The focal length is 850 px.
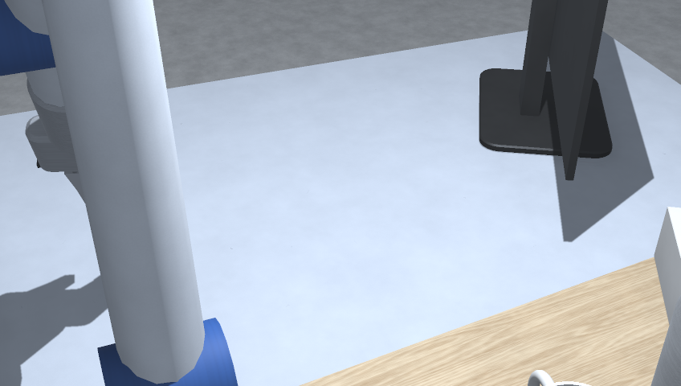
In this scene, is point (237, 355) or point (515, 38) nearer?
point (237, 355)

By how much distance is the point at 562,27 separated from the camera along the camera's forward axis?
0.997 metres

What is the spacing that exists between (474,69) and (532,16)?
0.196m

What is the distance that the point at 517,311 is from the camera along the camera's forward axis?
85.4cm

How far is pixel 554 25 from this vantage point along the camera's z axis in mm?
1074

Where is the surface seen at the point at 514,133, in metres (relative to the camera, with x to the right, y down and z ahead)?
(0.227, -0.077, 1.115)

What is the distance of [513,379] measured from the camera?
781mm

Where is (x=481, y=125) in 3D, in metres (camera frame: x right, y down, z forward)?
(0.187, -0.090, 1.133)

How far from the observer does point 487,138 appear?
1105 millimetres

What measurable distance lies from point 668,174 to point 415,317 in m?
0.417

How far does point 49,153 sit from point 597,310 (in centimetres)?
54.3

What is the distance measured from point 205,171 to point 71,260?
8.31 inches

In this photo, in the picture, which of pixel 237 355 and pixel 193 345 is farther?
pixel 237 355

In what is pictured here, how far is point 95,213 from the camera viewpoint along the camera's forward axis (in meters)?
0.465

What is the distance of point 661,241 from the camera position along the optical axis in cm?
89.9

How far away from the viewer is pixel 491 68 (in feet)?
4.154

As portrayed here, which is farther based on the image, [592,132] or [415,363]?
[592,132]
